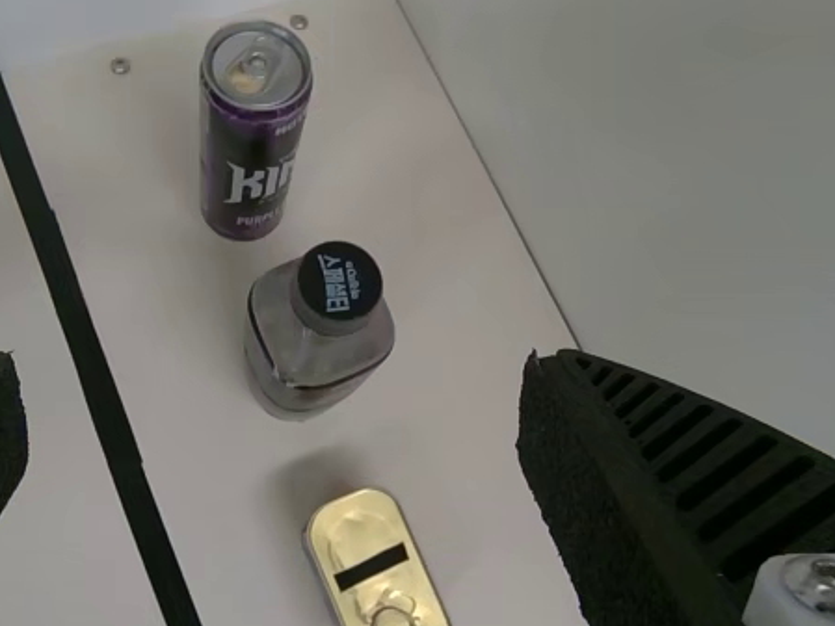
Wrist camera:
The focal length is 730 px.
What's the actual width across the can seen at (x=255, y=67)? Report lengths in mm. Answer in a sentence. A grasp on the can seen at (x=255, y=67) requires a jaw opening of about 53 millimeters.
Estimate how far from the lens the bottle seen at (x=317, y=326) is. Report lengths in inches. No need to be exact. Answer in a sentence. The z-distance from the camera to the bottle seen at (x=317, y=326) is 13 inches.
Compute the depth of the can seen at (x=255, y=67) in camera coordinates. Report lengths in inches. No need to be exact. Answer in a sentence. The distance from the camera to the can seen at (x=255, y=67) is 14 inches.
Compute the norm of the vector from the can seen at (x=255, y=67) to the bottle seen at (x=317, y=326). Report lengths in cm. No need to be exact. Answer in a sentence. A straight line from the can seen at (x=255, y=67) to the bottle seen at (x=317, y=326) would be 14 centimeters long.
